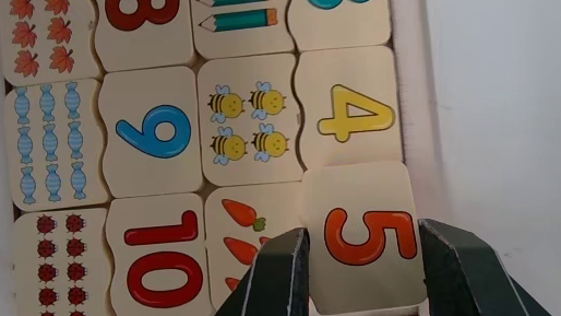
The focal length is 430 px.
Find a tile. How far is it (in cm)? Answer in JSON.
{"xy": [147, 107], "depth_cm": 11.9}
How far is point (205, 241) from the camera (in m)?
0.12
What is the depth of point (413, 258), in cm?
9.8
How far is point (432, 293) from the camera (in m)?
0.09
